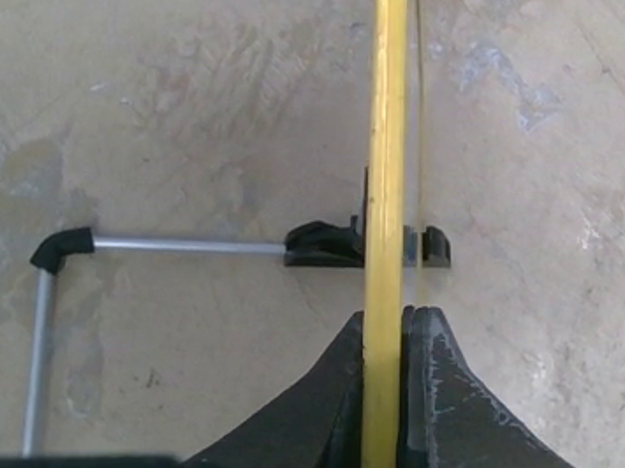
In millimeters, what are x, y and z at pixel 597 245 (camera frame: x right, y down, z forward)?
(143, 6, 364)

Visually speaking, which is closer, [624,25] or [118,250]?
[118,250]

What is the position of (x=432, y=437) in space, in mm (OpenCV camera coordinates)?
(14, 23, 84)

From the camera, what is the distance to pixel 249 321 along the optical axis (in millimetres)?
333

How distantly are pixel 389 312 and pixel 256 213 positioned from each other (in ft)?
0.755

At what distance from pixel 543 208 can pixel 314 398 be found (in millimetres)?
289

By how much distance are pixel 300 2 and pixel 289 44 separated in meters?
0.024

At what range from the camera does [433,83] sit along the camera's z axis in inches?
14.56

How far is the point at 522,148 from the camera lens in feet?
1.211

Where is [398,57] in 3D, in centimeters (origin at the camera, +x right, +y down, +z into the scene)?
(1.5, -2.9, 12.4)

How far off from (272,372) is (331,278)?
0.156 ft

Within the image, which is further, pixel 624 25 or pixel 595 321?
pixel 624 25

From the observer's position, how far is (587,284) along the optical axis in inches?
14.14

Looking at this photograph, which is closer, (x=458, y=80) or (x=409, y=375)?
(x=409, y=375)

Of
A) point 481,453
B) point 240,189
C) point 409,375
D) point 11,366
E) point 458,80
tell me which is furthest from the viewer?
point 458,80

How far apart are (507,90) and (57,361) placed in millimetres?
240

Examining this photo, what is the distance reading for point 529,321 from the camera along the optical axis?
35.1 cm

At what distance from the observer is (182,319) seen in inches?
12.97

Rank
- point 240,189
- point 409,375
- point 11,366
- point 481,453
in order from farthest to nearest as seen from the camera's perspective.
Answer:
point 240,189 → point 11,366 → point 409,375 → point 481,453

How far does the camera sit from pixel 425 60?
1.219 ft

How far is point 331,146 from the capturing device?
35.5 cm

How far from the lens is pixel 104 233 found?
1.090 ft

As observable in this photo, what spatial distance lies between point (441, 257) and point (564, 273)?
6.5 centimetres
